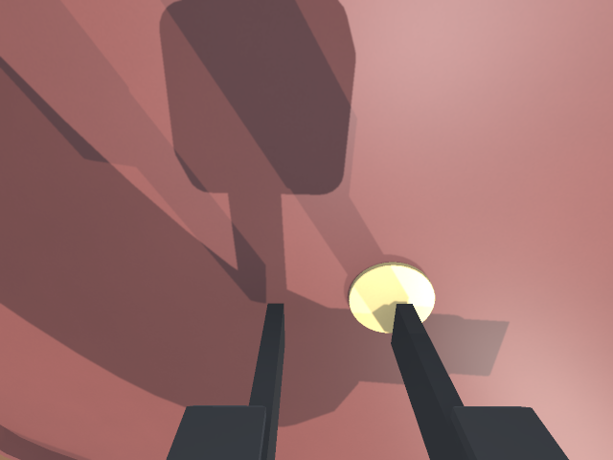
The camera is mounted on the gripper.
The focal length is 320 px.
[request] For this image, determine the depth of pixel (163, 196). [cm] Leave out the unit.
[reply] 9
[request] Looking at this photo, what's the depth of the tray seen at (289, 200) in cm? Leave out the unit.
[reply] 9
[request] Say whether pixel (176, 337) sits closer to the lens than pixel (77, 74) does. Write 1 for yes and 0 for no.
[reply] 0
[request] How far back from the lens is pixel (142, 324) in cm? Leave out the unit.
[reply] 11
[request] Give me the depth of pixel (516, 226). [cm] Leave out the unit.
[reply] 8
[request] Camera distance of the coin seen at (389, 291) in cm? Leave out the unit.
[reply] 9
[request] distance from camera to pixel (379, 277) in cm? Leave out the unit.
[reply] 9
